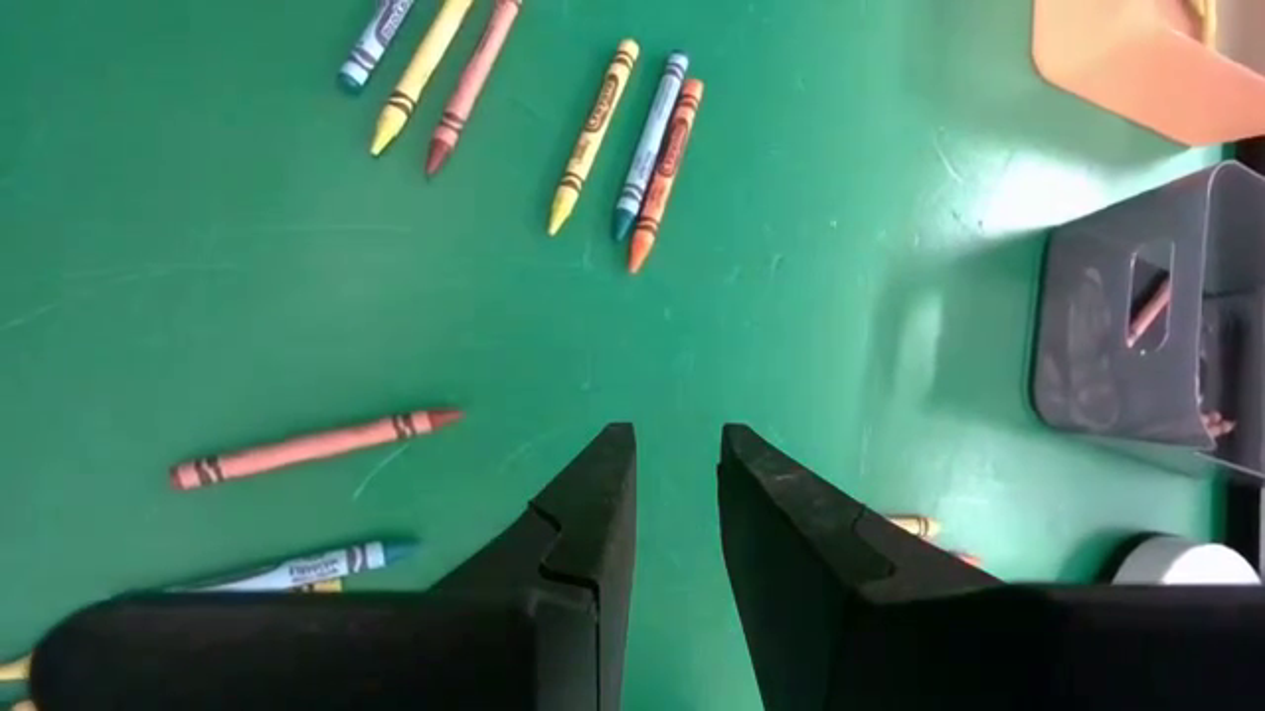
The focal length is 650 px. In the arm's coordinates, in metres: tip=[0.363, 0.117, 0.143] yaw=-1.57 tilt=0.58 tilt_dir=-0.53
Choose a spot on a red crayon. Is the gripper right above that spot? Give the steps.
Red crayon: at (226, 467)
Spot straight below the gripper: (538, 445)
Gap right in the picture ≈ -0.102 m
Gap up in the picture ≈ -0.007 m
Picture right, in the arm's axes = (cos(yaw), sin(yaw)) = (cos(-1.57), sin(-1.57)) = (0.001, -1.000)
Picture up, in the arm's axes = (-sin(yaw), cos(yaw)) = (1.000, 0.001)
Move = gap right × picture right + gap up × picture up = -0.102 × (0.001, -1.000) + (-0.007) × (1.000, 0.001) = (-0.007, 0.102) m
Goal = tip + move = (0.363, 0.117) + (-0.007, 0.102) = (0.356, 0.219) m
Length of the move = √((-0.007)² + 0.102²) = 0.102 m
Lined up (within 0.02 m)? 0.102 ≥ 0.02, so no
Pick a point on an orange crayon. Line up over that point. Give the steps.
Orange crayon: at (692, 91)
Spot straight below the gripper: (538, 445)
Gap right in the picture ≈ 0.062 m
Gap up in the picture ≈ 0.152 m
Picture right, in the arm's axes = (cos(yaw), sin(yaw)) = (cos(-1.57), sin(-1.57)) = (0.001, -1.000)
Picture up, in the arm's axes = (-sin(yaw), cos(yaw)) = (1.000, 0.001)
Move = gap right × picture right + gap up × picture up = 0.062 × (0.001, -1.000) + 0.152 × (1.000, 0.001) = (0.152, -0.062) m
Goal = tip + move = (0.363, 0.117) + (0.152, -0.062) = (0.515, 0.055) m
Length of the move = √(0.152² + (-0.062)²) = 0.164 m
Lined up already (within 0.02 m)? 0.164 ≥ 0.02, so no
